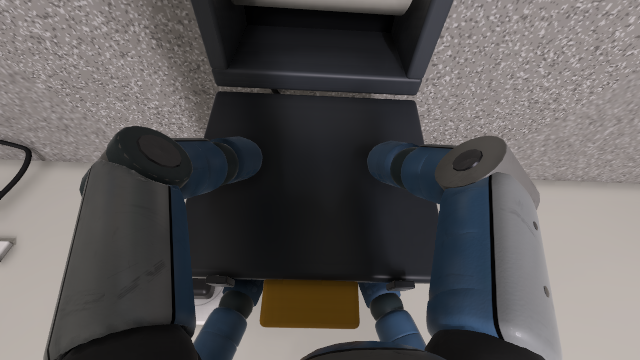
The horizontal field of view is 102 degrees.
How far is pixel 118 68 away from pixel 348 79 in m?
0.252

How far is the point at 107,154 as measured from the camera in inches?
2.67

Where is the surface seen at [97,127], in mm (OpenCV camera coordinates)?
(-288, -68, 339)

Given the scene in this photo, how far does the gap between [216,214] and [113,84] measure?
0.254 meters

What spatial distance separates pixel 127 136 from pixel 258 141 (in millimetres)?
104

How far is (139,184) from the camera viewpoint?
6.3cm

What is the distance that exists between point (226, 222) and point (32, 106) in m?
0.356

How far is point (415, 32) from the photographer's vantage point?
0.559 ft

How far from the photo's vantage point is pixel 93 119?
329 millimetres

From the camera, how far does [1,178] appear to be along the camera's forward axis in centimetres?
37.5

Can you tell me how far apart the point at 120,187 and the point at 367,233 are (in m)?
0.116

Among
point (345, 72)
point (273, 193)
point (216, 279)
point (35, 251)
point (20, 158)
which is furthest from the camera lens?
point (20, 158)

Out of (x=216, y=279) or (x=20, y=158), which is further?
(x=20, y=158)

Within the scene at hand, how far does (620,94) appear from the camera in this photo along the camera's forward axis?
11.52 inches

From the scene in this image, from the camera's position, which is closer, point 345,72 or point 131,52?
point 345,72

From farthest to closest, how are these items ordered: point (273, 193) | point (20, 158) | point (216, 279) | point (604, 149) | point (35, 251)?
point (20, 158) > point (604, 149) > point (35, 251) > point (273, 193) > point (216, 279)

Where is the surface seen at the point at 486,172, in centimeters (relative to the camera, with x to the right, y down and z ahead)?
(4.4, -0.2, 6.9)

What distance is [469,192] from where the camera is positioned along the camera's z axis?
0.221ft

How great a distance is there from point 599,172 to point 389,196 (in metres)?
0.455

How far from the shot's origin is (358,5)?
0.550 ft

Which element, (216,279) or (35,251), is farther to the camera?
(35,251)

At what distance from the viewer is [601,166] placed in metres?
0.389

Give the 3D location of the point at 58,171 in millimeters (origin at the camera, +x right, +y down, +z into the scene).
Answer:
(-386, -13, 387)
